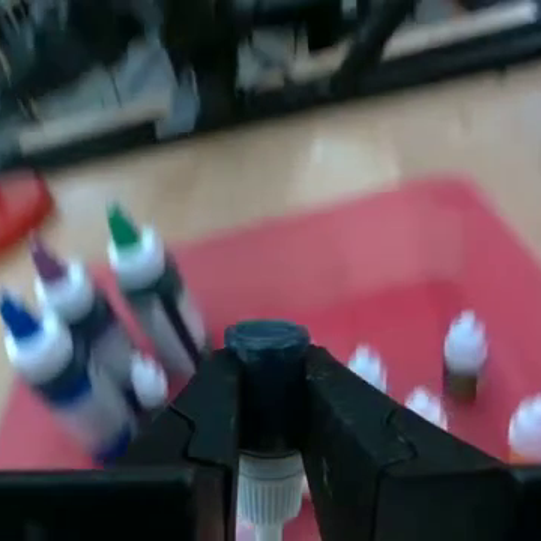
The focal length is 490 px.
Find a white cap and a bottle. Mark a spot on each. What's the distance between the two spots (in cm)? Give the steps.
White cap: pixel (537, 435), depth: about 18.4 cm
Bottle: pixel (143, 265), depth: about 24.8 cm
Difference across the image: about 17.3 cm
Depth difference = 24.8 - 18.4 = 6.4 cm
Total distance = sqrt(difference across the image^2 + depth difference^2) = sqrt(17.3^2 + 6.4^2) = 18.4 cm
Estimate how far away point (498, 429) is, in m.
0.221
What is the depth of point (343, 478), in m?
0.071
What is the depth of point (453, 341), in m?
0.224
